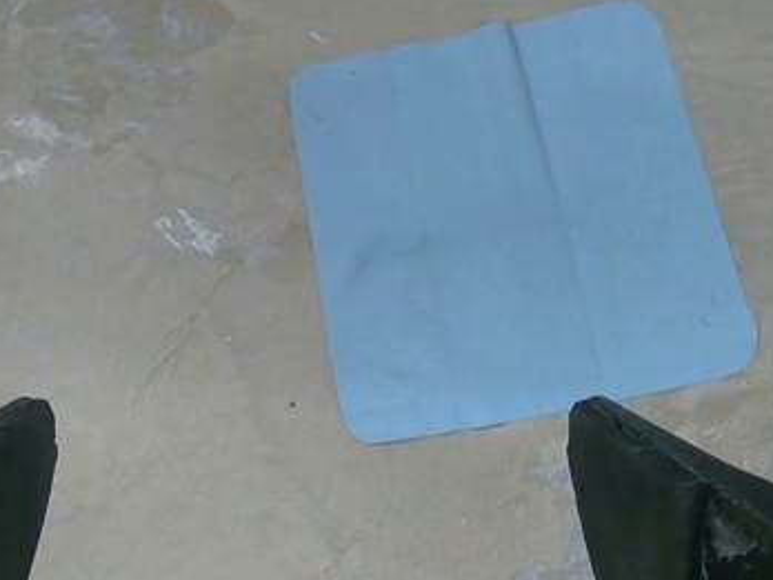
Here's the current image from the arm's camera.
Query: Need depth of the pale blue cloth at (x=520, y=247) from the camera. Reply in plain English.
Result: From where the picture was taken, the pale blue cloth at (x=520, y=247) is about 29.5 centimeters away.
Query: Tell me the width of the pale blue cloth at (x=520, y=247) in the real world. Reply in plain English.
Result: The width across the pale blue cloth at (x=520, y=247) works out to 13.4 centimeters.
